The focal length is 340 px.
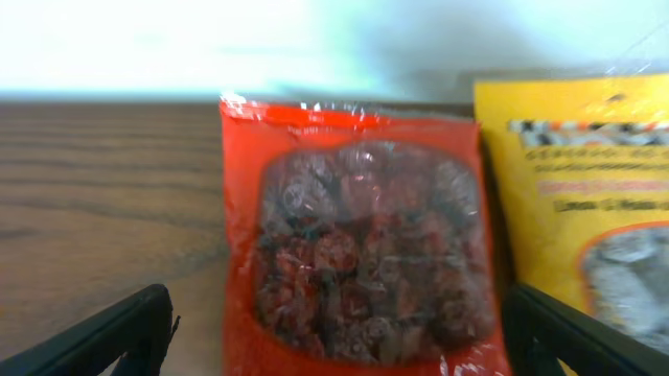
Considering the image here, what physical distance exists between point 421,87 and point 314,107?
0.233 ft

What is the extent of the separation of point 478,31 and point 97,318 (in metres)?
0.174

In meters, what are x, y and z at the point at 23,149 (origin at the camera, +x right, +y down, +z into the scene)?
(-0.142, -0.017, 0.154)

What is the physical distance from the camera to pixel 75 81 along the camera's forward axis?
172 millimetres

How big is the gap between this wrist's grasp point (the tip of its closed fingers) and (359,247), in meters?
0.024

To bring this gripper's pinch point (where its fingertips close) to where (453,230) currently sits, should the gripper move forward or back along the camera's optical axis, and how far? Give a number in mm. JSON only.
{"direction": "forward", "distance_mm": 22}

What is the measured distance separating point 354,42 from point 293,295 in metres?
0.118

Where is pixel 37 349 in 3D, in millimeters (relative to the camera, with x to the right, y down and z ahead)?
(-53, 29, 61)

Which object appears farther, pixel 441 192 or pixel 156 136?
pixel 156 136

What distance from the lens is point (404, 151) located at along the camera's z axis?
0.425 ft

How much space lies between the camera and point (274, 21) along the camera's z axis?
0.493 feet

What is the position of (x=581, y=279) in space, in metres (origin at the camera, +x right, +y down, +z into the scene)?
(0.084, 0.031, 0.113)

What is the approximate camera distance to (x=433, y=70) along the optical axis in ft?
0.572

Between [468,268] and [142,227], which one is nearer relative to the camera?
[468,268]

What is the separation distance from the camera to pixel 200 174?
0.500ft

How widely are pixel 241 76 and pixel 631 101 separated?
18.1 cm

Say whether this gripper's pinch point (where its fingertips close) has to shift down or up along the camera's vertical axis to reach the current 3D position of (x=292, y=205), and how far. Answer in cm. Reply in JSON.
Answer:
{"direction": "up", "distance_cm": 2.8}

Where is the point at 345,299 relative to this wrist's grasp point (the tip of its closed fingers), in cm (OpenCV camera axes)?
(0.4, -0.1, 0.8)

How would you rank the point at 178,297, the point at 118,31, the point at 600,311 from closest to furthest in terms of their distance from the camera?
the point at 600,311, the point at 178,297, the point at 118,31

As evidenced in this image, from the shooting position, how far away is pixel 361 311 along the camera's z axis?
102 millimetres

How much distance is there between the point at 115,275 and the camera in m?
0.136

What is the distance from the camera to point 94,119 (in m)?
0.162

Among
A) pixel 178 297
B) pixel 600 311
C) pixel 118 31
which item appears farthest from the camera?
pixel 118 31

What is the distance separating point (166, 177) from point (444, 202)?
119mm

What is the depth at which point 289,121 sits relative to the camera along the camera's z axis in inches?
5.24
